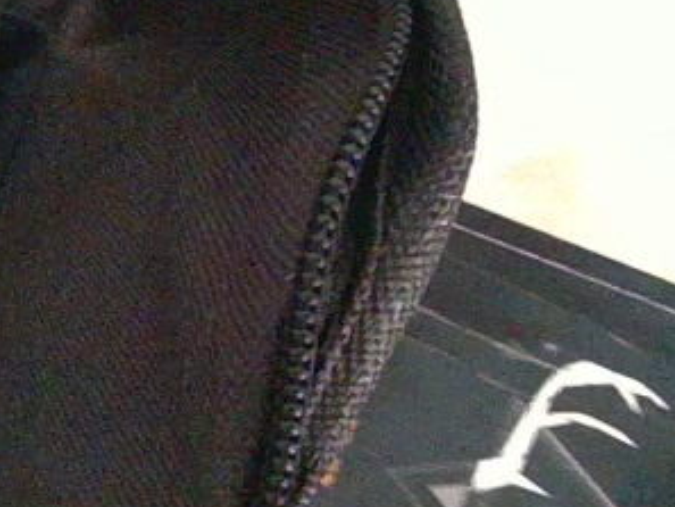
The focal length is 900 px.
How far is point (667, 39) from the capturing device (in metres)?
0.559

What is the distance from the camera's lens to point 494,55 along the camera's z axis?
50.0 centimetres

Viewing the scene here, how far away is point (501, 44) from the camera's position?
0.505 meters

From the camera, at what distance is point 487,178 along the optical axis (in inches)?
18.48

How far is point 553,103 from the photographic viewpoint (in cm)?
50.5

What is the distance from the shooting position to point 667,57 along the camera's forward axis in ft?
1.815

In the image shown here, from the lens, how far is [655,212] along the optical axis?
50.6 cm

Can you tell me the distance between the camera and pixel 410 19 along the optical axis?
0.288 feet
